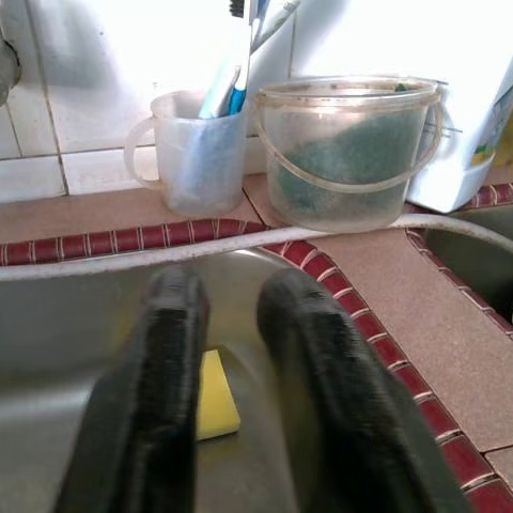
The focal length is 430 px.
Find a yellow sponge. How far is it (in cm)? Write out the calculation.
Pixel: (217, 414)
Opposite edges: (219, 357), (219, 435)
Size in the image = 435 − 357 = 78 px
Actual size ≈ 6.4 cm
Depth = focal length × actual size / size in the image = 430 × 6.4 / 78 = 35.3 cm
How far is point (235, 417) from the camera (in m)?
0.345
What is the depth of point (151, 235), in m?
0.321
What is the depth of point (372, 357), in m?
0.070
